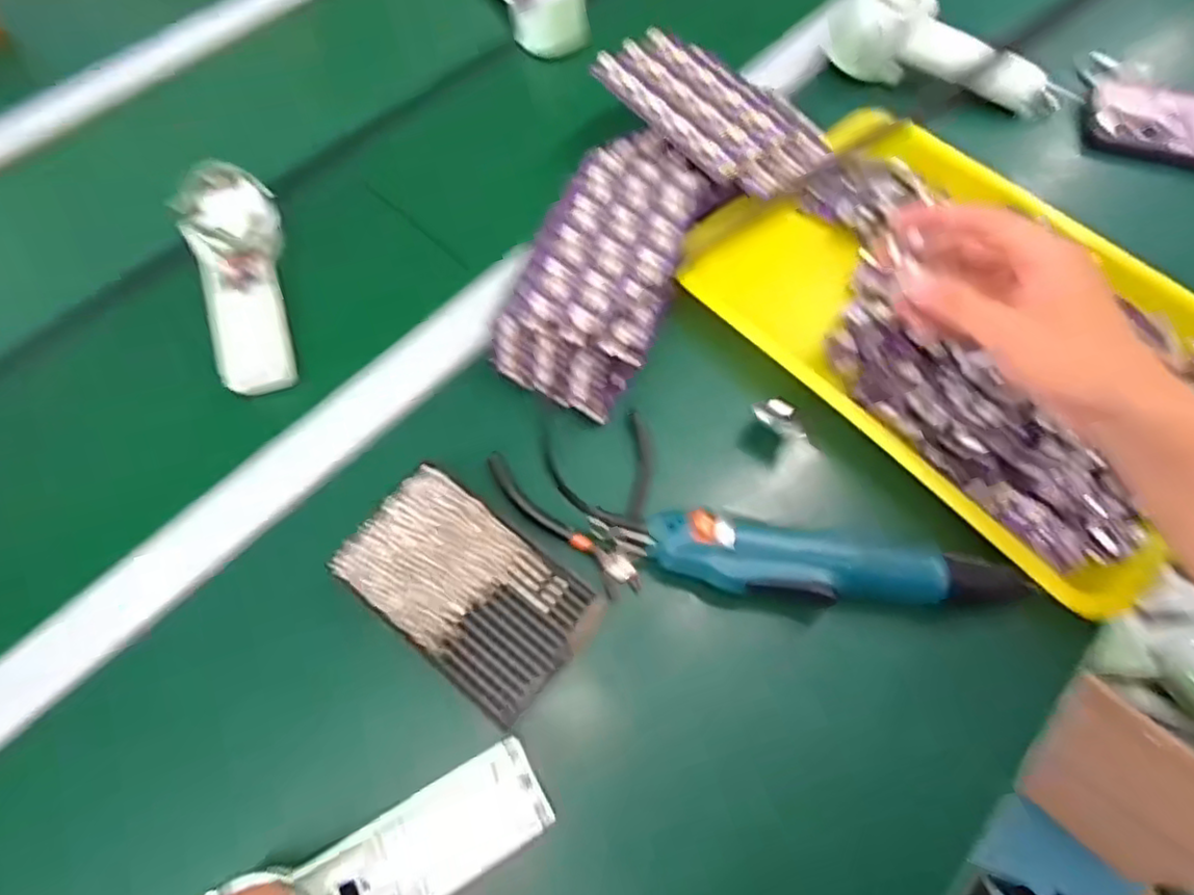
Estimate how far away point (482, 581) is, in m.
0.38
